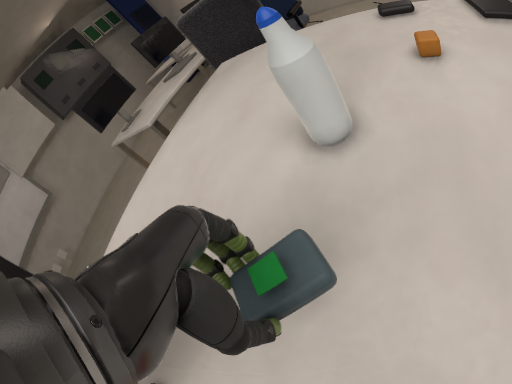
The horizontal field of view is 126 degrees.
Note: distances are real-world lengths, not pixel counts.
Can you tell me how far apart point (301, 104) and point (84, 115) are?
1.790 metres

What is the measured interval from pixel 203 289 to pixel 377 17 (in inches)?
32.03

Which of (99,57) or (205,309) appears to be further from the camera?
(99,57)

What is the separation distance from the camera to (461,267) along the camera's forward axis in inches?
6.40

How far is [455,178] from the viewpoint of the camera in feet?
0.685

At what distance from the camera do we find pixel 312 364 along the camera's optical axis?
0.199 meters

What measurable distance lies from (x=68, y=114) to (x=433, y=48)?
16.724 feet

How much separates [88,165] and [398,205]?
4.915m

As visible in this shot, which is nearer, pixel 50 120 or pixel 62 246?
pixel 50 120

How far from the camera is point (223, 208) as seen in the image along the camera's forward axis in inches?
16.49

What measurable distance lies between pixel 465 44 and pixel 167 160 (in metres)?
0.869

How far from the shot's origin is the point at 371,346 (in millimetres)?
178

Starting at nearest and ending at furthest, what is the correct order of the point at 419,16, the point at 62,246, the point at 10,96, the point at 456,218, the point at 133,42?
the point at 456,218, the point at 419,16, the point at 133,42, the point at 10,96, the point at 62,246

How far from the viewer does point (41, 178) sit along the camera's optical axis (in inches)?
116.30

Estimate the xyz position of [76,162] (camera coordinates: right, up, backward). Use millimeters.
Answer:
(-3441, 566, -3506)

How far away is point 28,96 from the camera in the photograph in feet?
8.363

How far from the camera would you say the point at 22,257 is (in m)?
2.415

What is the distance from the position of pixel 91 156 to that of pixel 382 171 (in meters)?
4.906

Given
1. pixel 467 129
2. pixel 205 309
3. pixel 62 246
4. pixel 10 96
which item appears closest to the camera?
pixel 205 309

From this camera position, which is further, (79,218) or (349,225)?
(79,218)

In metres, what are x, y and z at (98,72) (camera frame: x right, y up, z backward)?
(-3.023, 2.293, -3.328)

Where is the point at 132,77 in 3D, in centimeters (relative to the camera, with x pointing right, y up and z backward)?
(-276.2, 256.1, -425.5)

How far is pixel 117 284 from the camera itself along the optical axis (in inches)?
2.48
